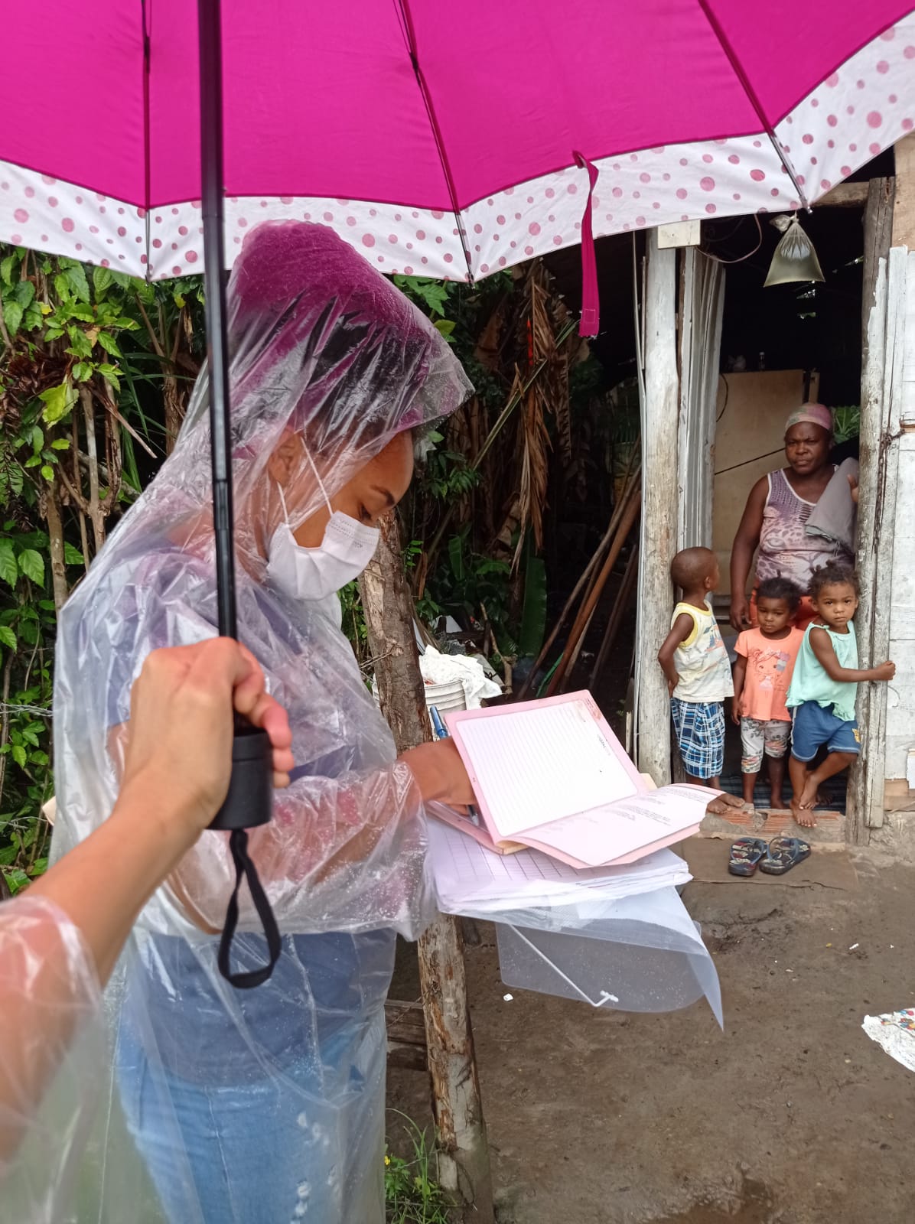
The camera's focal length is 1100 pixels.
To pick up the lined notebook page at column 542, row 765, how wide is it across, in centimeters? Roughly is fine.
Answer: 19
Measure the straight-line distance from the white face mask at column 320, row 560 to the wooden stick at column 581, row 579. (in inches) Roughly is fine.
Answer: 119
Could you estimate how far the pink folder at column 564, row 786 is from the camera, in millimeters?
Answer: 1343
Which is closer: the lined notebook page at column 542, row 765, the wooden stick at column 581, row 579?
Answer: lined notebook page
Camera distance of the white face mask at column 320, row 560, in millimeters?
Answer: 1204
